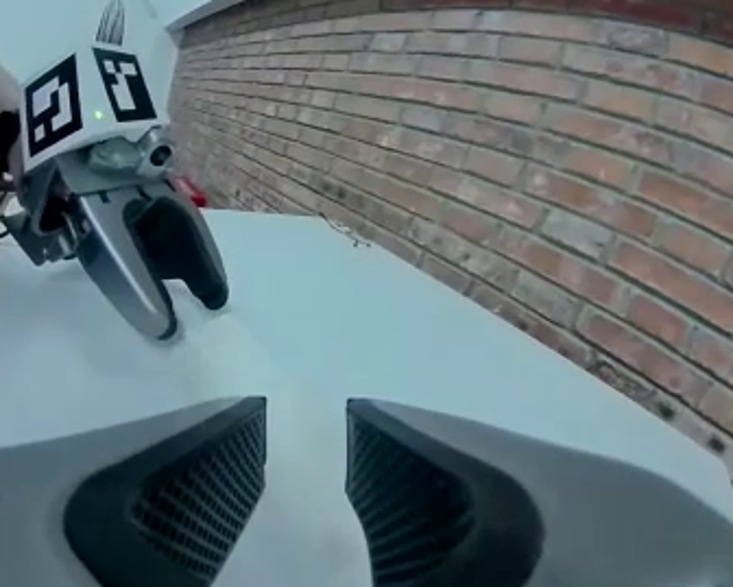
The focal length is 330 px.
From this vantage point, how far off is point <42, 20>?
[A] 458 millimeters
[B] 991 millimeters
[C] 212 millimeters
[D] 98 millimeters
Answer:
[B]
Need to know if point <217, 524> is further from the camera than point <265, 201>.
[A] No
[B] Yes
Answer:
[A]
How big is the depth gap between point <533, 212> and point <107, 238>?
[A] 4093 millimeters
[B] 1902 millimeters
[C] 884 millimeters
[D] 411 millimeters
Answer:
[D]
